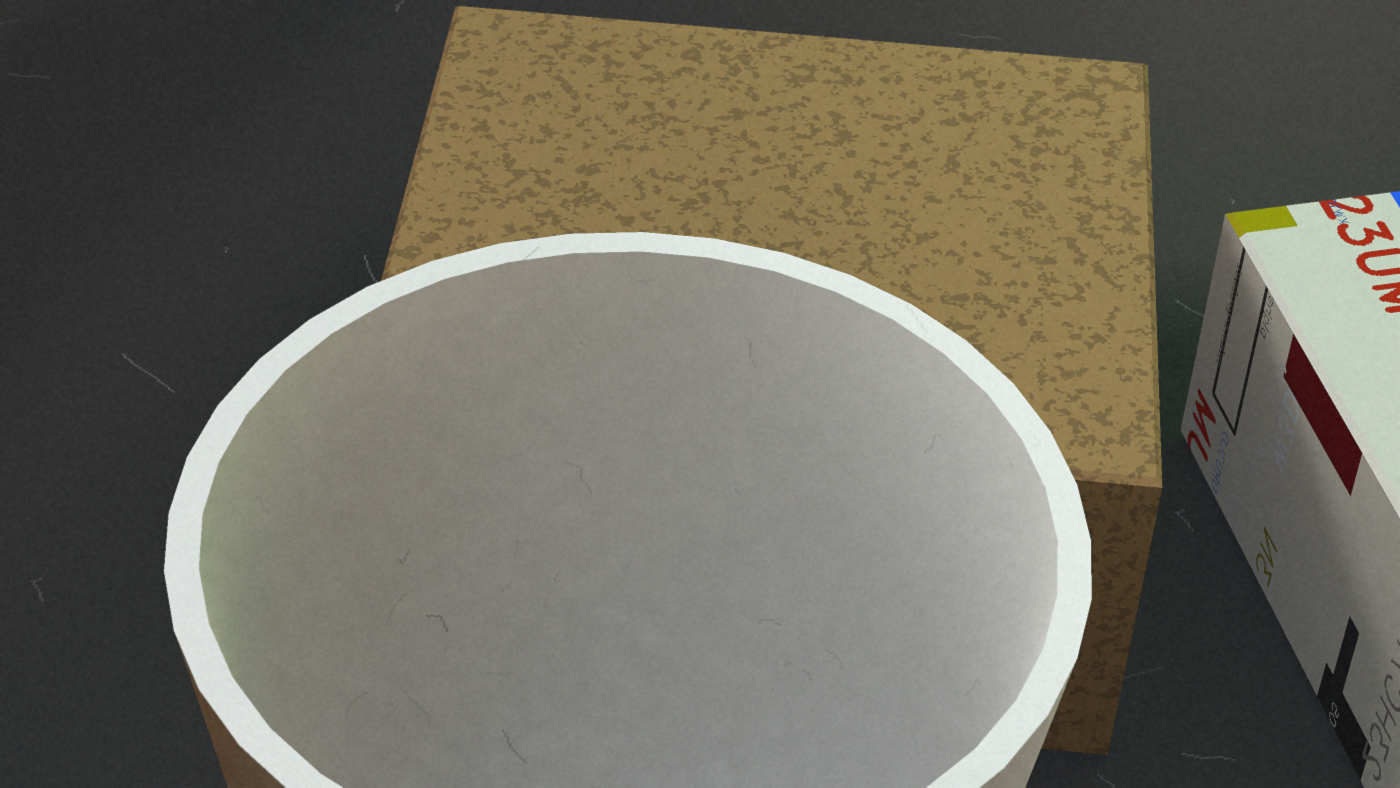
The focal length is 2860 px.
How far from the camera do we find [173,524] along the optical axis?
255 millimetres

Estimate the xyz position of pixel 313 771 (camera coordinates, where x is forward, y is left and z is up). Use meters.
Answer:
(0.235, 0.032, -0.031)

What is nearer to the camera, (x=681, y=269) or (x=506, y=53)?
(x=681, y=269)

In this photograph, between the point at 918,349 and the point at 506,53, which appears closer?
the point at 918,349

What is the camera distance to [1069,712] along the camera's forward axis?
0.354m

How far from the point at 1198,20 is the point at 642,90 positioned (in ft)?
0.451

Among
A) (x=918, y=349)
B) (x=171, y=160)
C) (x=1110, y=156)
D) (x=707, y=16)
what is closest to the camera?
(x=918, y=349)

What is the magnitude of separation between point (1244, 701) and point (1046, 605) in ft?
0.393

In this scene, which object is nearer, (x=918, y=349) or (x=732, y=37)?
(x=918, y=349)

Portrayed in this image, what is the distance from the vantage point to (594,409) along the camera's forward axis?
0.968 ft

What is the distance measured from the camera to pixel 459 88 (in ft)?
1.234

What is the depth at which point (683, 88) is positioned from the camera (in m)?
0.378

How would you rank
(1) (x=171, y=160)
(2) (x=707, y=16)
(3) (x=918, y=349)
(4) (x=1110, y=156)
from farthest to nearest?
(2) (x=707, y=16), (1) (x=171, y=160), (4) (x=1110, y=156), (3) (x=918, y=349)

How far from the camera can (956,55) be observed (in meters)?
0.385

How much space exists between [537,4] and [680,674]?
0.187 m

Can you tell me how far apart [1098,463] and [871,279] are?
0.131 feet

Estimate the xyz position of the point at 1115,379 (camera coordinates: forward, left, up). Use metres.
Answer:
(0.339, -0.049, 0.002)

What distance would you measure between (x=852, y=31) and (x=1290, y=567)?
14.0cm

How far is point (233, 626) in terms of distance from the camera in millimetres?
264

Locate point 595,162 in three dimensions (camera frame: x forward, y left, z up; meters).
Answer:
(0.366, 0.013, 0.030)

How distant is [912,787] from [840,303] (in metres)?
0.053

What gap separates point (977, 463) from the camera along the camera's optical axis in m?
0.275

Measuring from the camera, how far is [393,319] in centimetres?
27.9
